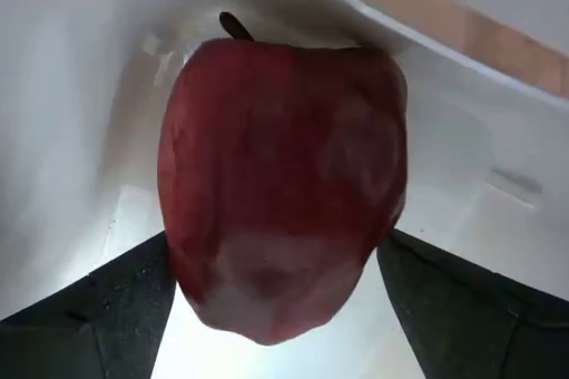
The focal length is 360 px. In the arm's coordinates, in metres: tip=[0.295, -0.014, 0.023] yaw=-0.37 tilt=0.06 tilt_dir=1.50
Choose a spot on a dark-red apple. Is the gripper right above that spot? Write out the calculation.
Dark-red apple: pixel (282, 188)
Spot straight below the gripper: (286, 247)
Offset right in the picture: about -0.003 m
Offset up in the picture: about 0.025 m
Picture right, in the arm's axes = (cos(yaw), sin(yaw)) = (cos(-0.37), sin(-0.37)) = (0.932, -0.362)
Picture up, in the arm's axes = (-sin(yaw), cos(yaw)) = (0.362, 0.932)
Move = offset right * picture right + offset up * picture up = -0.003 * (0.932, -0.362) + 0.025 * (0.362, 0.932) = (0.006, 0.024) m
New position = tip + move = (0.295, -0.014) + (0.006, 0.024) = (0.301, 0.010) m
Distance to move = sqrt(0.006^2 + 0.024^2) = 0.025 m
Lined up (within 0.02 m)? 0.025 >= 0.02, so no
